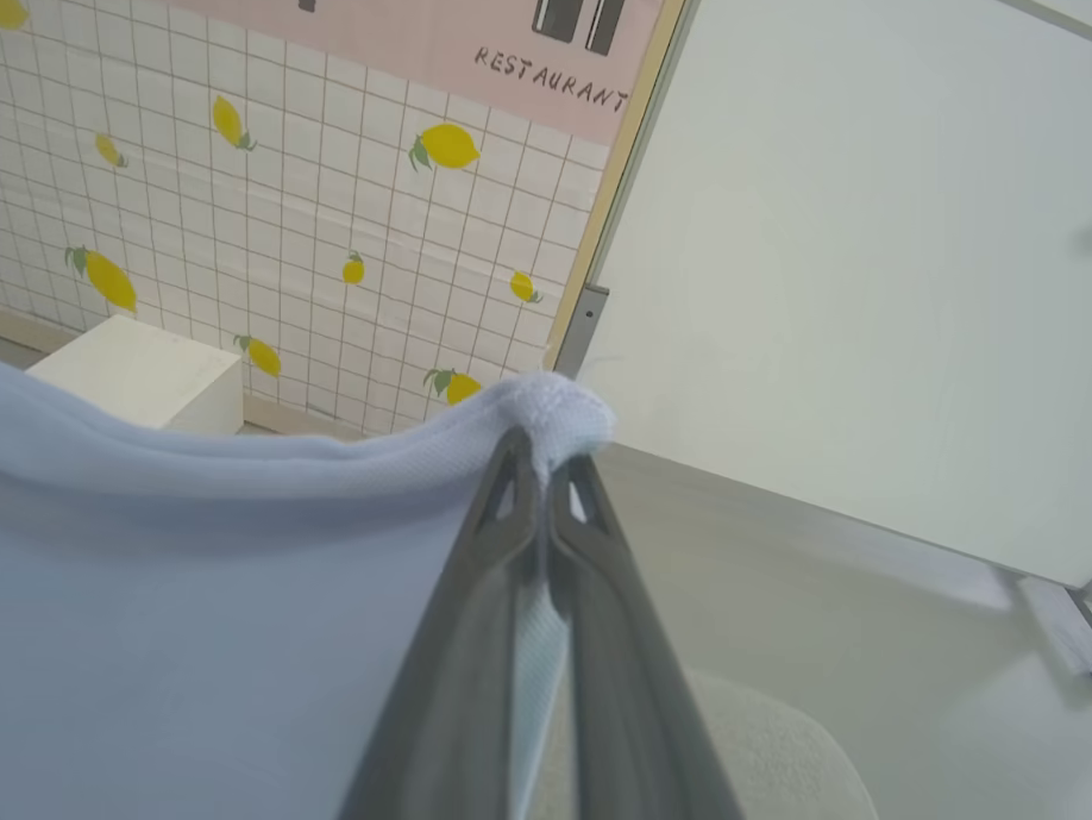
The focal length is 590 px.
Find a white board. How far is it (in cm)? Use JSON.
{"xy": [939, 330], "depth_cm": 87.3}
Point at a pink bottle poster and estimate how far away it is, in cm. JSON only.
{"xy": [521, 36], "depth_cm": 62.8}
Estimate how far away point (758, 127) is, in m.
0.766
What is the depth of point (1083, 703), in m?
1.012
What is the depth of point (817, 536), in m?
1.196
